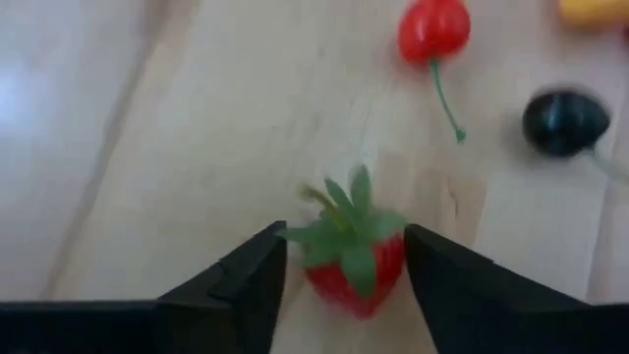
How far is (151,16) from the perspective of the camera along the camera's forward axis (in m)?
0.128

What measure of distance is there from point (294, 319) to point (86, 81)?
4.75 inches

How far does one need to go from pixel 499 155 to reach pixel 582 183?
3.3 cm

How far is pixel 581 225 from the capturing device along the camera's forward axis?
0.117 meters

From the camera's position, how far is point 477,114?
0.123 m

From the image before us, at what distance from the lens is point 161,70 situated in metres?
0.124

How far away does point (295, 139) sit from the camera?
0.397ft

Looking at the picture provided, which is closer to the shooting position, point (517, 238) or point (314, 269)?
point (314, 269)

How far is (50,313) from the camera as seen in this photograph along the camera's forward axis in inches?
1.37

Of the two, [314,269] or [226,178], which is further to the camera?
[226,178]

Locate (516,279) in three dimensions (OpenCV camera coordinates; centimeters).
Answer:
(4.2, 2.1, 6.7)

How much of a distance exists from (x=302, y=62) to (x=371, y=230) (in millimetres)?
73

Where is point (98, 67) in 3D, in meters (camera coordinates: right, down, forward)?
(-0.086, -0.044, 0.124)

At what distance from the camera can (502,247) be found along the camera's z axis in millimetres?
116

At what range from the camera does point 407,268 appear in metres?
0.105

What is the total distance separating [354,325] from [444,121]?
3.27 inches

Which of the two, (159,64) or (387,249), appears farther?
(159,64)

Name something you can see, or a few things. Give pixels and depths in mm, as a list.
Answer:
- dark cherry [563, 122]: 104 mm
- red cherry [431, 28]: 109 mm
- red strawberry [355, 275]: 83 mm
